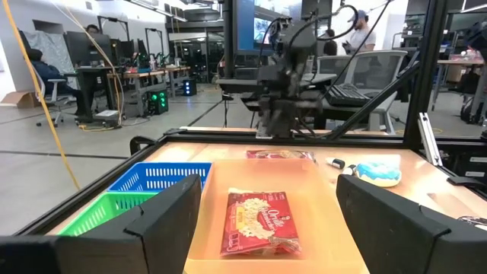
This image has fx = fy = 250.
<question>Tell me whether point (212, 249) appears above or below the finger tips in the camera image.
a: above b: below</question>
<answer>b</answer>
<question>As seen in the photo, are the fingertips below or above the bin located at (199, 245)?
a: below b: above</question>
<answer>b</answer>
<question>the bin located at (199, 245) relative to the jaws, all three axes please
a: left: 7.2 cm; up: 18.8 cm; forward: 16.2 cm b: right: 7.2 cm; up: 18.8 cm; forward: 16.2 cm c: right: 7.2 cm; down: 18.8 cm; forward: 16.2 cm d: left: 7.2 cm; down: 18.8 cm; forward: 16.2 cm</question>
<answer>d</answer>
